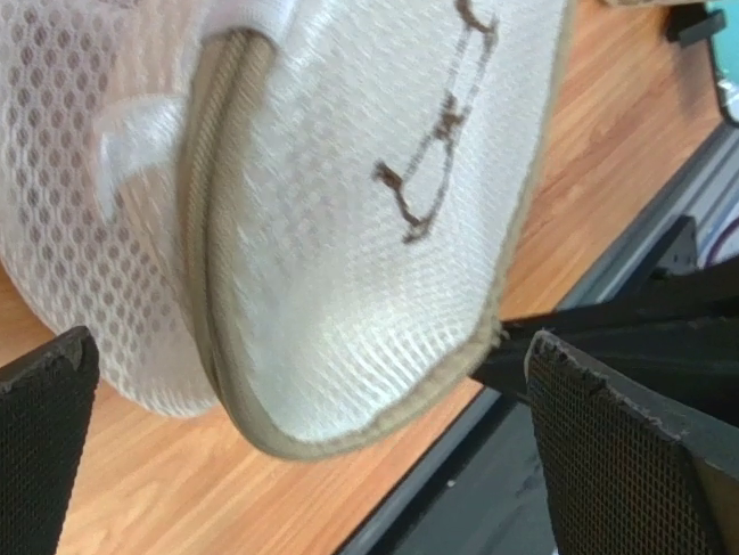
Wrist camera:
| closer: pixel (260, 339) or pixel (24, 551) | pixel (24, 551) |
| pixel (397, 540) camera distance | 32.7 centimeters |
| camera depth of pixel (686, 101) | 55.6 centimeters |
